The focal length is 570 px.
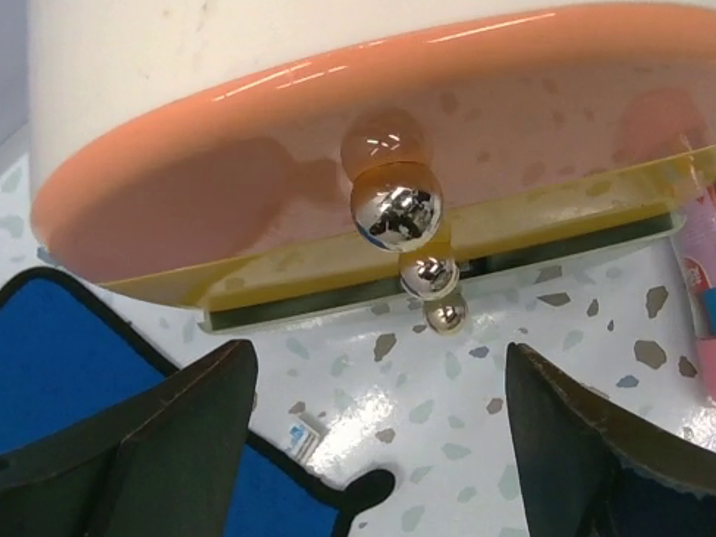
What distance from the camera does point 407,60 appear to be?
0.102 meters

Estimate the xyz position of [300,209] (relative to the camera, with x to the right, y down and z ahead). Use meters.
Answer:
(-0.015, -0.016, 0.154)

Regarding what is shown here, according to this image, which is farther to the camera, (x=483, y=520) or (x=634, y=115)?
(x=483, y=520)

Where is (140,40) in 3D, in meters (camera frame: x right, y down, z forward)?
(-0.043, -0.046, 0.117)

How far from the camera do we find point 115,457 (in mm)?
81

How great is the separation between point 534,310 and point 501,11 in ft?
0.833

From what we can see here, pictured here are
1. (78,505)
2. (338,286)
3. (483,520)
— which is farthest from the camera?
(483,520)

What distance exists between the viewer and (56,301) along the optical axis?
1.294 feet

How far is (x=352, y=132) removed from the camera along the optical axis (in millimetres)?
118

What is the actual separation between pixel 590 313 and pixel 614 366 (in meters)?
0.032

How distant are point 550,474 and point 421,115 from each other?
7.4 centimetres

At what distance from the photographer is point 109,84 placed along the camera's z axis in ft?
0.394

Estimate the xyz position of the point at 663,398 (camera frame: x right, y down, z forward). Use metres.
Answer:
(0.171, 0.073, 0.306)

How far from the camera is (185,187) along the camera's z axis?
13.1cm

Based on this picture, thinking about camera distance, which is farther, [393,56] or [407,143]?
[407,143]

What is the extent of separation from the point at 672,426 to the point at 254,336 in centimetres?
25.0

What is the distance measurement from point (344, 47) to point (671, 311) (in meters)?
0.285

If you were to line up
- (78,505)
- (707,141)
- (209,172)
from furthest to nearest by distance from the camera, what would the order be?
1. (707,141)
2. (209,172)
3. (78,505)

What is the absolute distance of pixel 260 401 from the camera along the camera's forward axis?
0.358m

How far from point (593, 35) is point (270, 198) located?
8.2 cm

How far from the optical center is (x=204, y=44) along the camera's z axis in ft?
0.361

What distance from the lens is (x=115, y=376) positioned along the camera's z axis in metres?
0.377

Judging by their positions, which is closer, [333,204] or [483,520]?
[333,204]
